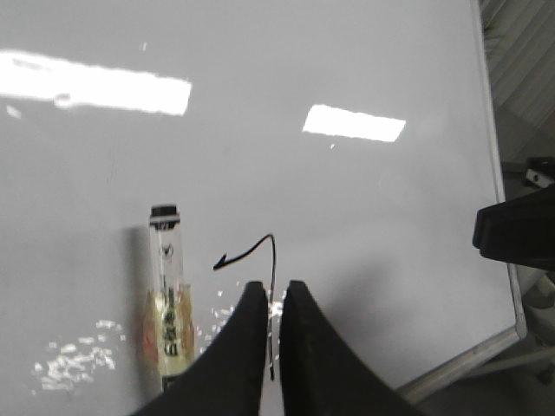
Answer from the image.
Where in the image can you see the marker?
(166,295)
Say whether point (330,107) is located less than 0.1 m from the camera that shot this. Reply YES or NO.
NO
Point (60,25) is how far from the camera?
Roughly 0.207 m.
